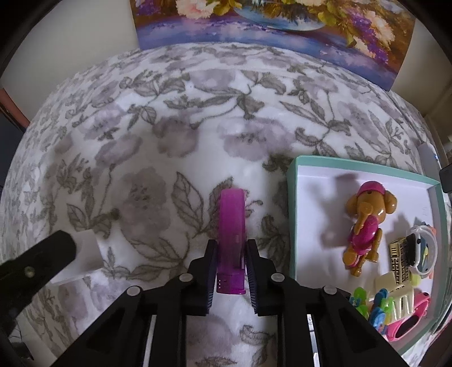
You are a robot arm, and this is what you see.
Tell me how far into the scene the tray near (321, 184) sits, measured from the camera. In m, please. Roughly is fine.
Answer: 0.15 m
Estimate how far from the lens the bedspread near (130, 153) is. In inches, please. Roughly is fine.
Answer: 6 in
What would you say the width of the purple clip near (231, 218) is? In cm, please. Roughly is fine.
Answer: 2 cm
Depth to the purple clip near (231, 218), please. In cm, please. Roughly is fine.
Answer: 13 cm
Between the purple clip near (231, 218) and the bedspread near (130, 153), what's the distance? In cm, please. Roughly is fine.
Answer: 13 cm
